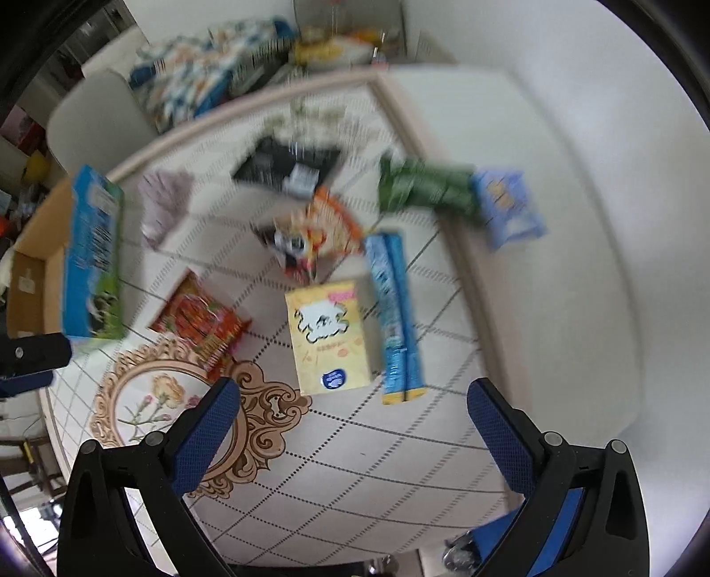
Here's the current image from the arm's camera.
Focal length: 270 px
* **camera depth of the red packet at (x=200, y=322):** 9.7in
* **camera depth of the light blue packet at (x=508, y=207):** 10.0in
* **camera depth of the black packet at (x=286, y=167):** 10.9in
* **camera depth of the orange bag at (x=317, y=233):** 9.9in
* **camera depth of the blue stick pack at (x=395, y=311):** 10.1in
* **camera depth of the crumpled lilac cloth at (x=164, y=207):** 11.7in
